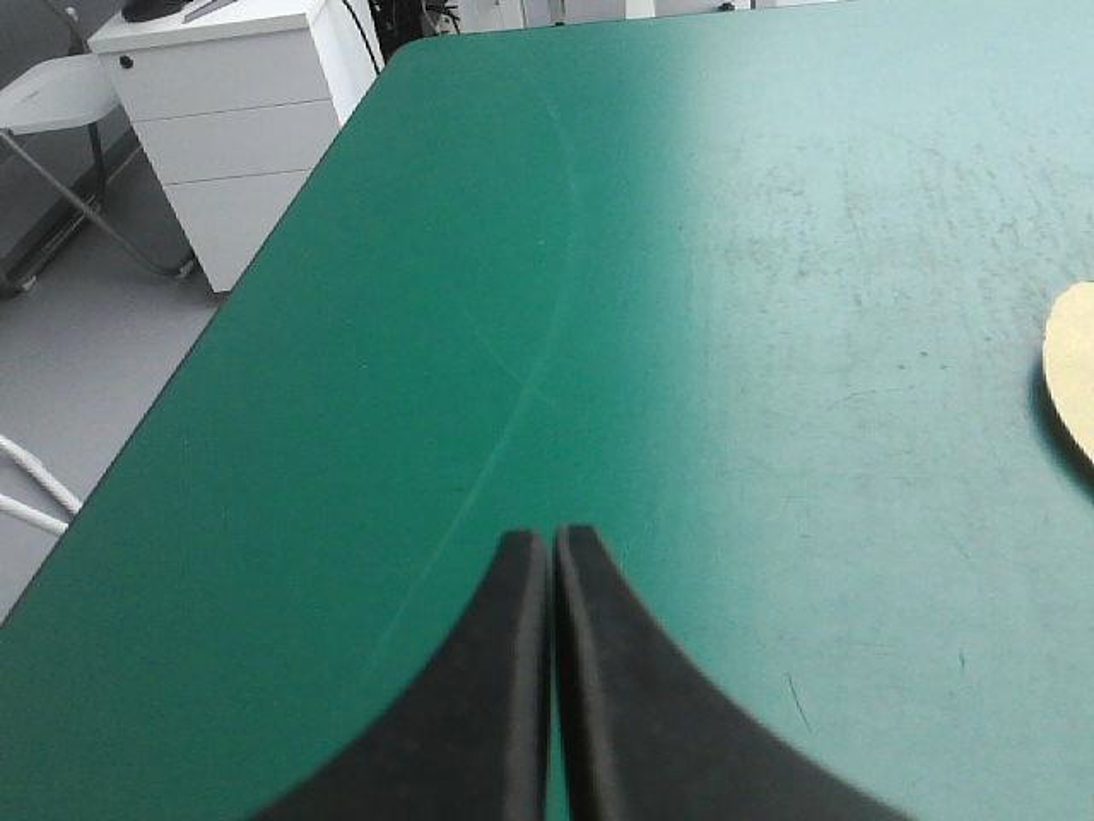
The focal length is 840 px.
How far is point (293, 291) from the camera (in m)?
0.49
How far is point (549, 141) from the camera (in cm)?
58.0
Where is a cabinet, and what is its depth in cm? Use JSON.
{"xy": [221, 103], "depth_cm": 179.9}
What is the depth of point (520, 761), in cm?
6.6
